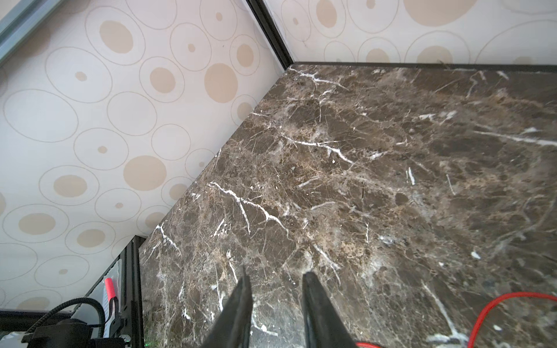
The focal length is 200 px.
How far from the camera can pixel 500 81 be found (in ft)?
0.878

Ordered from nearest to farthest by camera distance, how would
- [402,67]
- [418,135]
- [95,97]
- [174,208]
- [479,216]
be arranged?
1. [479,216]
2. [418,135]
3. [402,67]
4. [95,97]
5. [174,208]

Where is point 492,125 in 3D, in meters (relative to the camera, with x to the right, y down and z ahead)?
(0.272, -0.055, 0.247)

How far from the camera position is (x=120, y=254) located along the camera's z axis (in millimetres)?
606

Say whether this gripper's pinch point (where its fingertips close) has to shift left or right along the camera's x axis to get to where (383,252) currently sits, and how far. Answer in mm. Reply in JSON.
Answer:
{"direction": "right", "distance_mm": 132}

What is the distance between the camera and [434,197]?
9.58 inches

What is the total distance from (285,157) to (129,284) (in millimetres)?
502

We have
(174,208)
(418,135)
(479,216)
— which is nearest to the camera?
(479,216)

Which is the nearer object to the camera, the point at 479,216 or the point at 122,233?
the point at 479,216

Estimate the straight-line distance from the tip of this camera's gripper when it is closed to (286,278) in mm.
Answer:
221

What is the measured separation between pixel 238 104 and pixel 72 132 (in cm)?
41.9

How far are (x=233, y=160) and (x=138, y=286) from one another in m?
0.371

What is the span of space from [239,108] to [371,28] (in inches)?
16.54

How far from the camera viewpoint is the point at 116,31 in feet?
1.424

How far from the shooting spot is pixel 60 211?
19.34 inches

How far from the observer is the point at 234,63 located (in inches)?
23.60

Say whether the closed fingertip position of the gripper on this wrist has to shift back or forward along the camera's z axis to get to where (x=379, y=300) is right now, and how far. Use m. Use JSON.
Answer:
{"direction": "forward", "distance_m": 0.127}

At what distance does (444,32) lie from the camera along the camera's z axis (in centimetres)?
32.3

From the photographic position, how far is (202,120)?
60.7cm

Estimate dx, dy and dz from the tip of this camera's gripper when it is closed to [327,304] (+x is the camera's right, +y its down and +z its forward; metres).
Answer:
(0.019, -0.005, -0.023)

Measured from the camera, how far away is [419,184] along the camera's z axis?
25.9 centimetres

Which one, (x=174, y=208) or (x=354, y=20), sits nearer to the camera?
(x=354, y=20)

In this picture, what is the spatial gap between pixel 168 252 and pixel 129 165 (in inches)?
9.96

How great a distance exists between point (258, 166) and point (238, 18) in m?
0.418

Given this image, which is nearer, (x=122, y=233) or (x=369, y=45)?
(x=369, y=45)

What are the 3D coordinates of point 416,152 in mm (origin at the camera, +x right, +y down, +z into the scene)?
(199, -25, 281)

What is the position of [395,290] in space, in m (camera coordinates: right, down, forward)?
(0.132, 0.125, 0.218)
